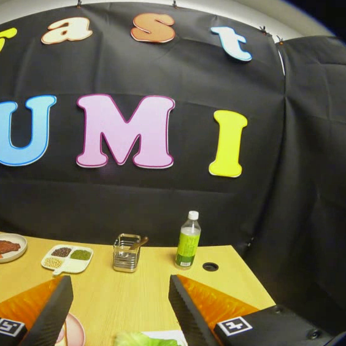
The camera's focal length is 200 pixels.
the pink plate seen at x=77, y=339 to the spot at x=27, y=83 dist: 39.2 in
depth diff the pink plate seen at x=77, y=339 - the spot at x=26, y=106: -15.1 in
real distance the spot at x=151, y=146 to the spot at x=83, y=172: 11.1 in
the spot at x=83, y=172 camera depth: 27.7 in
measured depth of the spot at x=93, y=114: 26.8 in
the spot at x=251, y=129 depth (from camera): 33.5 in
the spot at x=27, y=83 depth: 23.4 in
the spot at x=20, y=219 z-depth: 26.0 in
